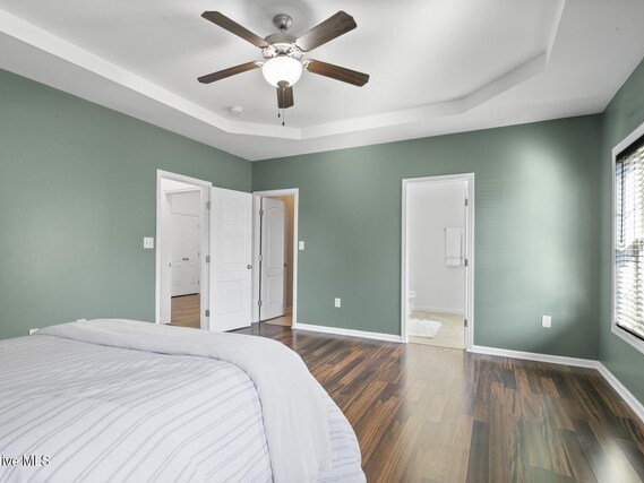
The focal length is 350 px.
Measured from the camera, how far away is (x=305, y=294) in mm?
5224

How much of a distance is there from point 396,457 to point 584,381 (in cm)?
231

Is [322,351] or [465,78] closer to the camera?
[465,78]

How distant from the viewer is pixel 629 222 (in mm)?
2980

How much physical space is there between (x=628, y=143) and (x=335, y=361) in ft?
10.4

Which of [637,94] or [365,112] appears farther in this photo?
[365,112]

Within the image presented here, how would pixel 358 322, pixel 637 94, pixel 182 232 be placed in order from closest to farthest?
pixel 637 94 < pixel 358 322 < pixel 182 232

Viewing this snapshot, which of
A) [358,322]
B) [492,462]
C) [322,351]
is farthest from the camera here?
[358,322]

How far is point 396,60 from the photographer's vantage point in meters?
2.97

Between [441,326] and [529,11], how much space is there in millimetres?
4157

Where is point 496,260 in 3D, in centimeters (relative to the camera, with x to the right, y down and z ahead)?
(196, 22, 408)

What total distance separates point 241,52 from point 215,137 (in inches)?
70.2

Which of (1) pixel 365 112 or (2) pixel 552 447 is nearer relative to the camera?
(2) pixel 552 447

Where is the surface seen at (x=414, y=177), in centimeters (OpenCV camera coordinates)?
(117, -82, 455)

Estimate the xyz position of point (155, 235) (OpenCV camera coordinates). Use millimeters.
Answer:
(-1902, -65, 3972)

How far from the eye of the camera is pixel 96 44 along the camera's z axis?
268 centimetres

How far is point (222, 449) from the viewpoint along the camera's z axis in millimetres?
1146

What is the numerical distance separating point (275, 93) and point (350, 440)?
10.4ft

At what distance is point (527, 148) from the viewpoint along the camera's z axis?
13.0 ft

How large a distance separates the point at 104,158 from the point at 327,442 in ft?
11.0

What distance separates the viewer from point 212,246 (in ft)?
15.3

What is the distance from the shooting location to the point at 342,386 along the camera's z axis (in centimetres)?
304

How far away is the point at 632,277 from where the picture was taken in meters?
2.89
